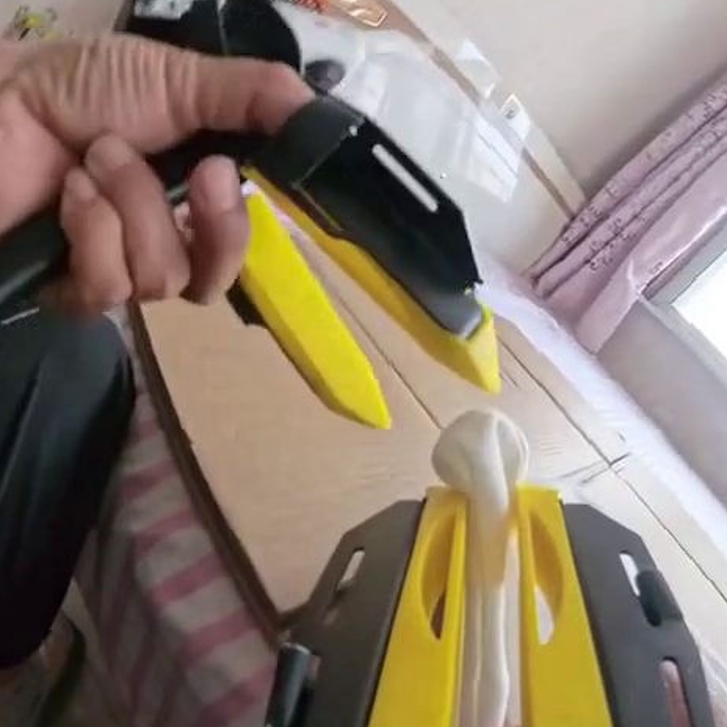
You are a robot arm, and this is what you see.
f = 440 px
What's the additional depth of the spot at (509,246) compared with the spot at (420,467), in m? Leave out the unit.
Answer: 2.02
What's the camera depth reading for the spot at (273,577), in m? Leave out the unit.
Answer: 0.25
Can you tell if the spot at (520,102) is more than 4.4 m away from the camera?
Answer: Nope
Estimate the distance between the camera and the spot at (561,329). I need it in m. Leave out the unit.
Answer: 2.15
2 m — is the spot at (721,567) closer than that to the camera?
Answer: Yep
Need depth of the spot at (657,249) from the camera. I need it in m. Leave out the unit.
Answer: 2.20
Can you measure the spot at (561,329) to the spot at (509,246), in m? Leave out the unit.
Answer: 0.60
